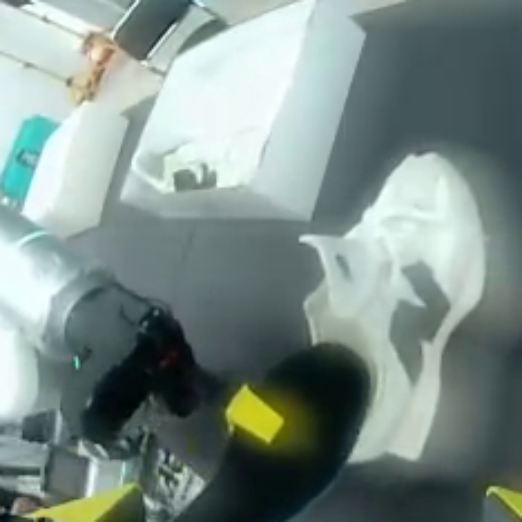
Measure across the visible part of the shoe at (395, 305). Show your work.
Actual span ≈ 25.8 cm
Endpoints: (391, 175), (400, 456)
Span in the image = √((400 − 391)² + (456 − 175)²) = 281 px
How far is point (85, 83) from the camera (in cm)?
383.7
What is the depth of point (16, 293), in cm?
34.5
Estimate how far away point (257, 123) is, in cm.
65.5
